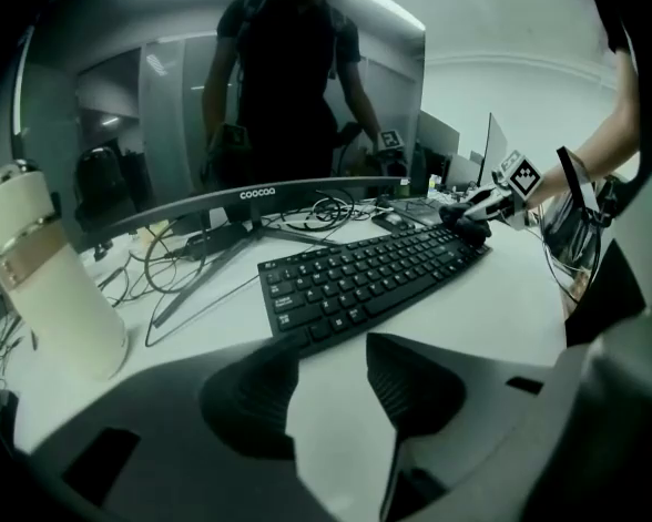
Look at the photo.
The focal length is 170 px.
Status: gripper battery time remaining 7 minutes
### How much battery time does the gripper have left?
The gripper has 7 minutes of battery time left.

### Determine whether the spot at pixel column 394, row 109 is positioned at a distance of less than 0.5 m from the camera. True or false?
True.

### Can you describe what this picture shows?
A white desk holds a computer monitor, a black keyboard, tangled cables and a pale bottle, while a person reaches in from the right with a device bearing a square black-and-white marker.

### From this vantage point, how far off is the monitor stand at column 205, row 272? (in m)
About 0.207 m.

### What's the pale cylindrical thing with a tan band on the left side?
It looks like a drink bottle or tumbler.

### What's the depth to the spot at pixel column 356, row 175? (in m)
About 0.256 m.

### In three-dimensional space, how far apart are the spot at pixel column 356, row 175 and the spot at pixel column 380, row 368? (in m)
About 0.268 m.

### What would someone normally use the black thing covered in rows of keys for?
Typing on a computer.

